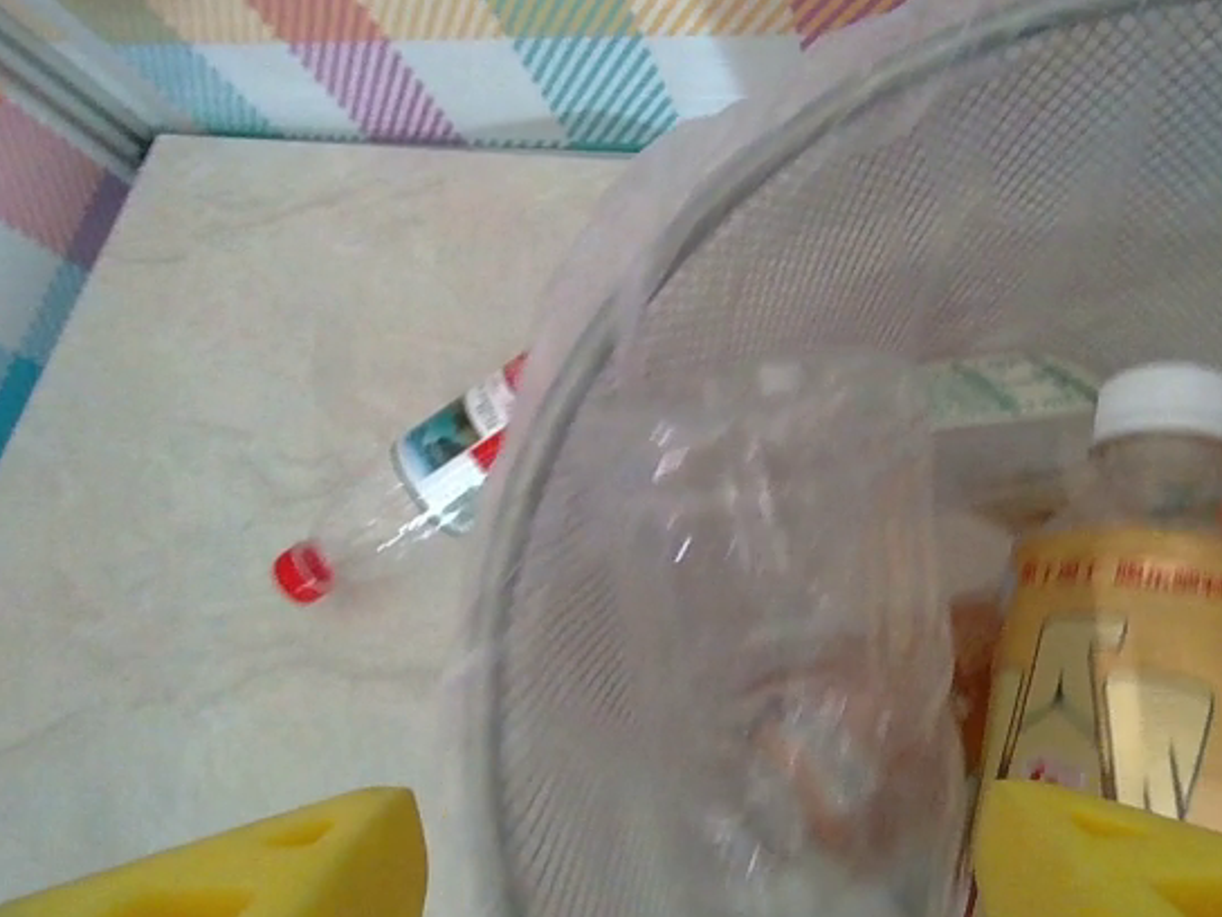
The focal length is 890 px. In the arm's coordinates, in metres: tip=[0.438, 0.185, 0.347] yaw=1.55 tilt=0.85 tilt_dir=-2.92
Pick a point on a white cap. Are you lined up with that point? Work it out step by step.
White cap: pixel (1169, 401)
Spot straight below the gripper: (834, 828)
Error right in the picture ≈ 0.081 m
Error up in the picture ≈ 0.087 m
Picture right, in the arm's axes = (cos(yaw), sin(yaw)) = (cos(1.55), sin(1.55)) = (0.021, 1.000)
Picture up, in the arm's axes = (-sin(yaw), cos(yaw)) = (-1.000, 0.021)
Move = error right · picture right + error up · picture up = 0.081 · (0.021, 1.000) + 0.087 · (-1.000, 0.021) = (-0.085, 0.083) m
Goal = tip + move = (0.438, 0.185) + (-0.085, 0.083) = (0.353, 0.268) m
Distance to move = √((-0.085)² + 0.083²) = 0.119 m
Lined up (within 0.02 m)? 0.119 ≥ 0.02, so no
